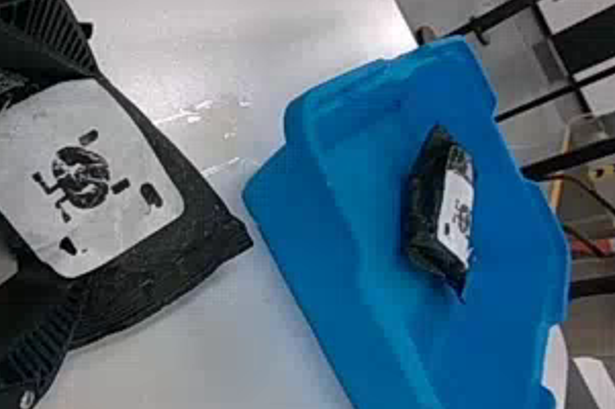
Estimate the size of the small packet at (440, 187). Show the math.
Real size ≈ 13.3 cm
Endpoints: (436, 274), (443, 126)
Size in pixels = sqrt((443 - 436)^2 + (274 - 126)^2) = 148 px
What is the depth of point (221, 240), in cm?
21.6
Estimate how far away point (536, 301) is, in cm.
35.9
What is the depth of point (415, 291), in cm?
34.9
